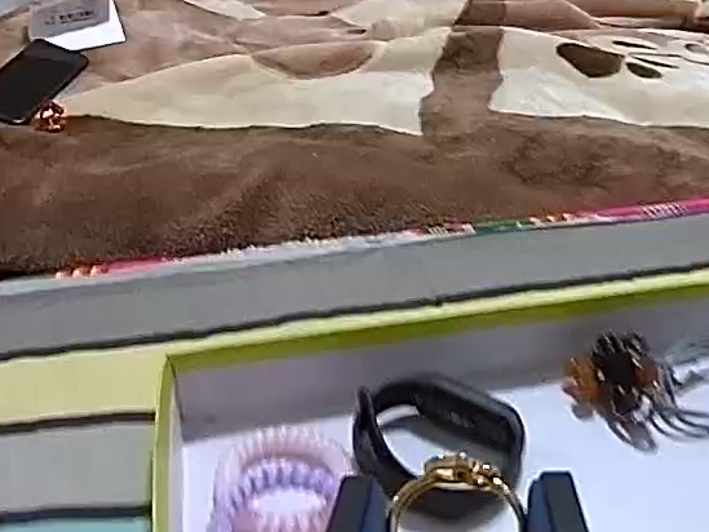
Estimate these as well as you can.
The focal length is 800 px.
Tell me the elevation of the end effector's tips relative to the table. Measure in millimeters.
116 mm
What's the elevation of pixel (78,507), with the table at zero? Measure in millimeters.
0 mm
